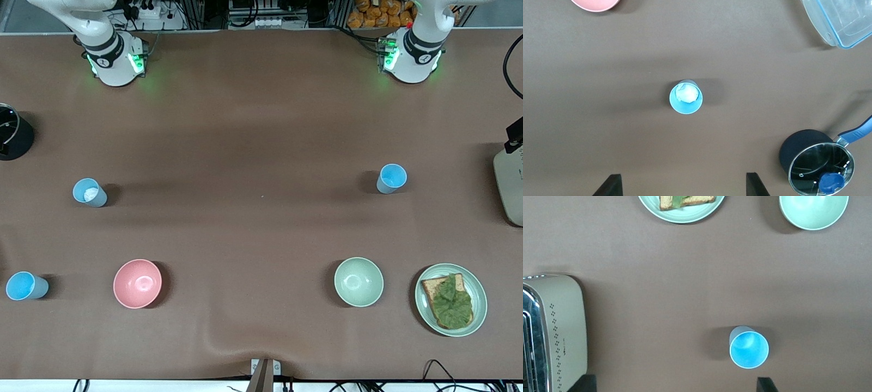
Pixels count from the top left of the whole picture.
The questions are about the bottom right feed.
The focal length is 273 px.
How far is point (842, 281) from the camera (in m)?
0.599
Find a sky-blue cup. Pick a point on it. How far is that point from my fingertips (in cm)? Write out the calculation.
Where the fingertips would meet: pixel (676, 391), depth: about 16.4 cm
Sky-blue cup: pixel (749, 347), depth: about 58.9 cm
Forward = object depth - fingertip depth = 58.9 - 16.4 = 42.5 cm
Right of the fingertips: about 13.1 cm
Down from the fingertips: about 6.4 cm
Total distance = sqrt(forward^2 + right^2 + down^2) = sqrt(42.5^2 + 13.1^2 + 6.4^2) = 44.9 cm
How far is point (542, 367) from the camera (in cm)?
44.9
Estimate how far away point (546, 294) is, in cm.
46.2
